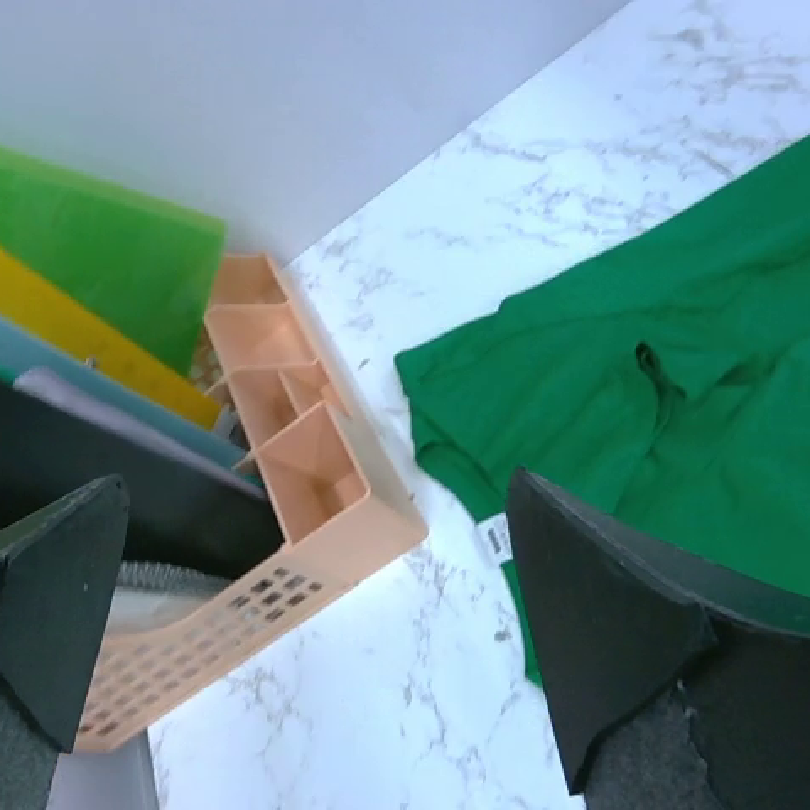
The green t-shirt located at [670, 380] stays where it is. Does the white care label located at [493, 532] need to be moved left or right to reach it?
right
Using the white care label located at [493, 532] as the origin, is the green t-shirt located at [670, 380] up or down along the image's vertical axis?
up
